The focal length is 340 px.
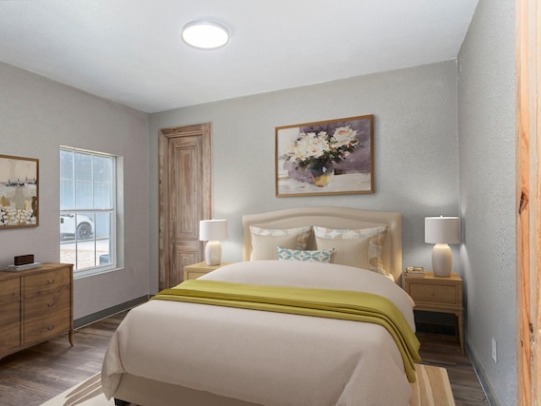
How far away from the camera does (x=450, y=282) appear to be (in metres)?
3.07

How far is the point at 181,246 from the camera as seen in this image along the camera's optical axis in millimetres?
4742

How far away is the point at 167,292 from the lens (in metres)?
2.53

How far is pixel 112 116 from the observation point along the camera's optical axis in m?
4.33

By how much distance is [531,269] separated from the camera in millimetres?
1021

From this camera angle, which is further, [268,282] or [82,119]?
[82,119]

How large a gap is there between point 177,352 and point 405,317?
5.25 ft

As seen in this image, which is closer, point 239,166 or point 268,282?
point 268,282

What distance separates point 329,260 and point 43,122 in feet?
10.6

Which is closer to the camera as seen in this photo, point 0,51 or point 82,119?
point 0,51

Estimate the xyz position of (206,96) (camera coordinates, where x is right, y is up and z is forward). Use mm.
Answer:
(-807, 1346, 4332)

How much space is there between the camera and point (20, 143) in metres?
3.27

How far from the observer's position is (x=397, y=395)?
169 cm

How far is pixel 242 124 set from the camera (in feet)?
14.3

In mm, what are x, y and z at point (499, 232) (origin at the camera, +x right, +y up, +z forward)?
(1380, -178, 2112)

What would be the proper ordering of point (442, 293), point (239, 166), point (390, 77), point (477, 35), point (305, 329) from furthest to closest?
point (239, 166) > point (390, 77) > point (442, 293) > point (477, 35) > point (305, 329)

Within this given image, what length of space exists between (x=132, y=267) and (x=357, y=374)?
3725 millimetres

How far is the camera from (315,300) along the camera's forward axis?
2225 millimetres

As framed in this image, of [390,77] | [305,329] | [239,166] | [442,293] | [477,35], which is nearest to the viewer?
[305,329]

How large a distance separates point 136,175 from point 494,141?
411 centimetres

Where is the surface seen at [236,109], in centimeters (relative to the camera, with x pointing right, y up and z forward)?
(-44, 119, 439)

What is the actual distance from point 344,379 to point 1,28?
11.2ft

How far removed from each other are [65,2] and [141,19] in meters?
0.50
